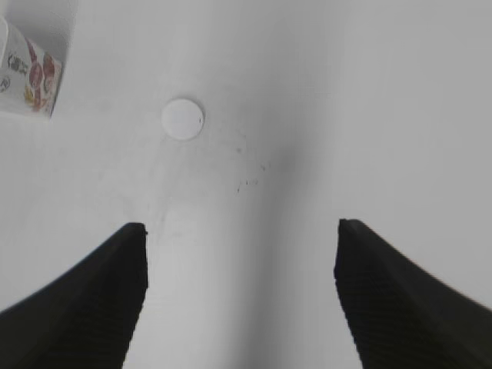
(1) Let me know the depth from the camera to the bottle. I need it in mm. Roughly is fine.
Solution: approx. 280 mm
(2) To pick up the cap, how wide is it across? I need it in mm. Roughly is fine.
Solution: approx. 41 mm
